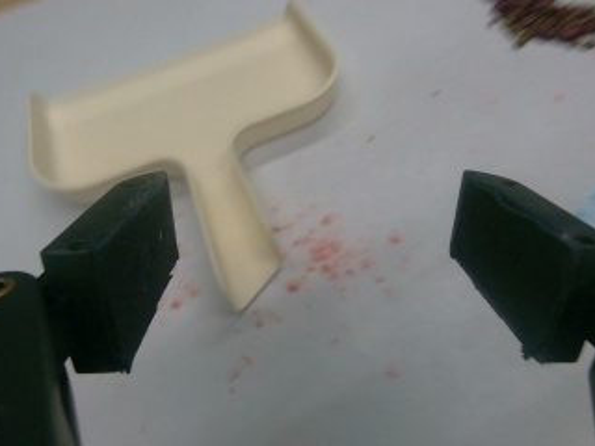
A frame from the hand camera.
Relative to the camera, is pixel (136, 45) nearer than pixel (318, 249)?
No.
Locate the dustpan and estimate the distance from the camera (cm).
(196, 131), 25 cm
